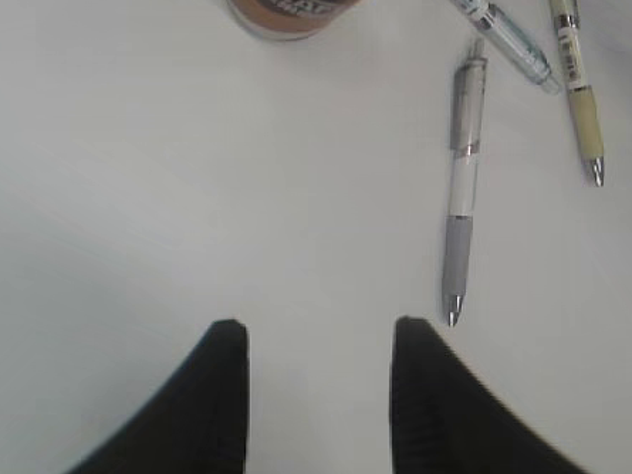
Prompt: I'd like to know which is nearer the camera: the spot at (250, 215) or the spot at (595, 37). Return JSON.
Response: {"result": "spot at (250, 215)"}

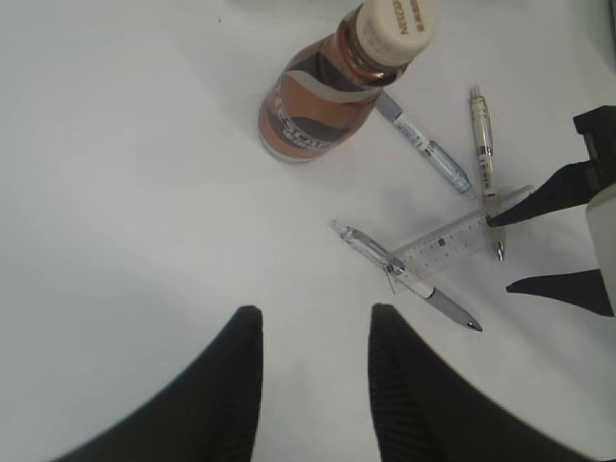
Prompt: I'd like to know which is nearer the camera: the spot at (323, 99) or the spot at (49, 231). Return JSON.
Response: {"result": "spot at (323, 99)"}

